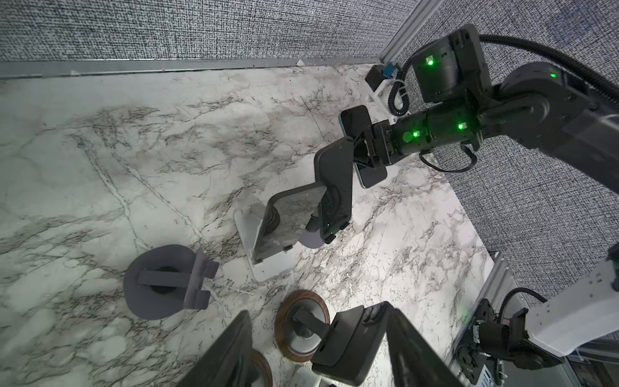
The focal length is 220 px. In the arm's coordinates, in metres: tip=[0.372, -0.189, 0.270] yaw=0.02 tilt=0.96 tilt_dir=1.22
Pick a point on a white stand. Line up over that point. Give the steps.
White stand: at (276, 263)
Going straight down, the gripper lands at: (230, 307)
Error right in the picture ≈ 0.059 m
Error up in the picture ≈ 0.058 m
Picture right, in the arm's axes = (cos(yaw), sin(yaw)) = (cos(0.02), sin(0.02)) = (1.000, 0.020)
Picture up, in the arm's axes = (-sin(yaw), cos(yaw)) = (-0.020, 1.000)
Move = error right × picture right + error up × picture up = 0.059 × (1.000, 0.020) + 0.058 × (-0.020, 1.000) = (0.058, 0.059) m
Target = tip + move = (0.372, -0.189) + (0.058, 0.059) = (0.430, -0.130) m
Distance to move = √(0.058² + 0.059²) = 0.083 m
Already lined up (within 0.02 m)? 0.083 ≥ 0.02, so no
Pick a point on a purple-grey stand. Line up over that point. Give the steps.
Purple-grey stand: at (166, 274)
Going straight down, the gripper lands at: (230, 307)
Error right in the picture ≈ -0.083 m
Error up in the picture ≈ 0.036 m
Picture right, in the arm's axes = (cos(yaw), sin(yaw)) = (cos(0.02), sin(0.02)) = (1.000, 0.020)
Picture up, in the arm's axes = (-sin(yaw), cos(yaw)) = (-0.020, 1.000)
Move = error right × picture right + error up × picture up = -0.083 × (1.000, 0.020) + 0.036 × (-0.020, 1.000) = (-0.084, 0.034) m
Target = tip + move = (0.372, -0.189) + (-0.084, 0.034) = (0.288, -0.155) m
Distance to move = √((-0.084)² + 0.034²) = 0.091 m
Already lined up (within 0.02 m)? 0.091 ≥ 0.02, so no
